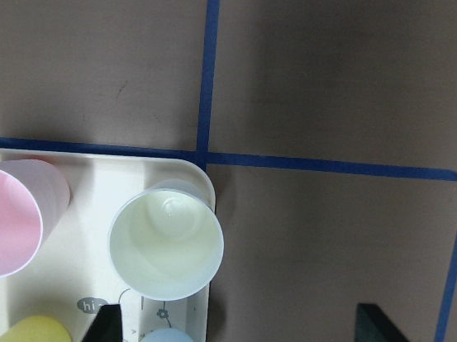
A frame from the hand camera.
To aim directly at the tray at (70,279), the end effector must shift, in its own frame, down.
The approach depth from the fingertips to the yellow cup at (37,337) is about 5.5 inches.
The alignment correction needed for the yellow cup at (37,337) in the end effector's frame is 6.1 inches left and 3.6 inches down.
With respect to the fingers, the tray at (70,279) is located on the left.
